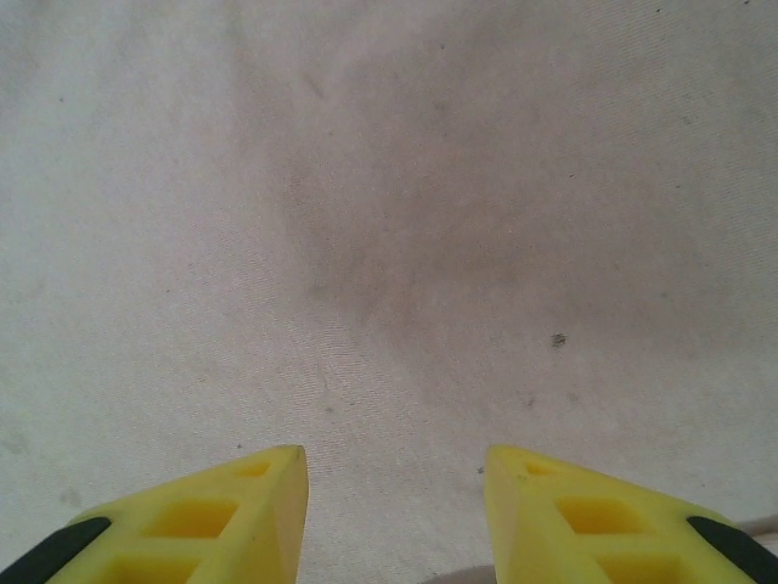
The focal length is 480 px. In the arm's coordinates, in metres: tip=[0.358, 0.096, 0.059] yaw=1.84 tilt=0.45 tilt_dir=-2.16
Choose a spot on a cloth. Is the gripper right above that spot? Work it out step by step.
Cloth: pixel (401, 236)
Spot straight below the gripper: (441, 397)
Error right in the picture ≈ -0.012 m
Error up in the picture ≈ 0.045 m
Picture right, in the arm's axes = (cos(yaw), sin(yaw)) = (cos(1.84), sin(1.84)) = (-0.266, 0.964)
Picture up, in the arm's axes = (-sin(yaw), cos(yaw)) = (-0.964, -0.266)
Move = error right × picture right + error up × picture up = -0.012 × (-0.266, 0.964) + 0.045 × (-0.964, -0.266) = (-0.040, -0.024) m
New position = tip + move = (0.358, 0.096) + (-0.040, -0.024) = (0.318, 0.072) m
Distance to move = √((-0.040)² + (-0.024)²) = 0.047 m
Lined up (within 0.02 m)? 0.047 ≥ 0.02, so no
